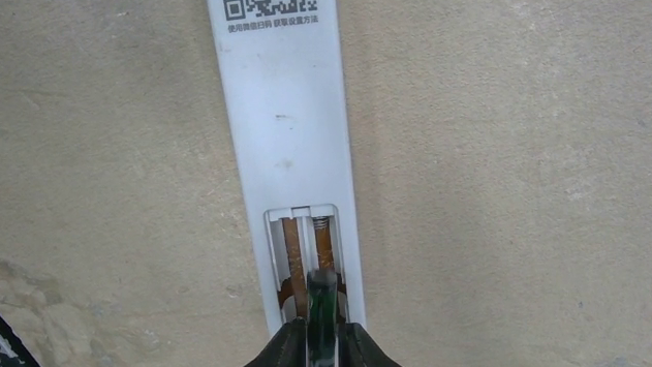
How big is the gap between the gripper tips and the small dark cylindrical battery at (321, 317)? Use millimetres.
-> 8 mm
